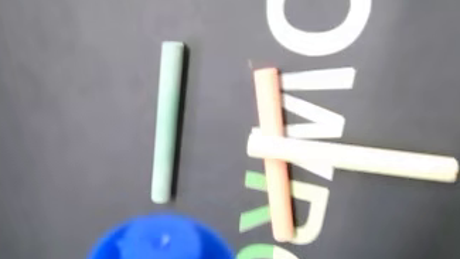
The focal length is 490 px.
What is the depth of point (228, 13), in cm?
20.9
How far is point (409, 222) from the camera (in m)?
0.214
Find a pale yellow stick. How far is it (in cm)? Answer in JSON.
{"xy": [360, 159], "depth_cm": 20.4}
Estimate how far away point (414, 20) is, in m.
0.184
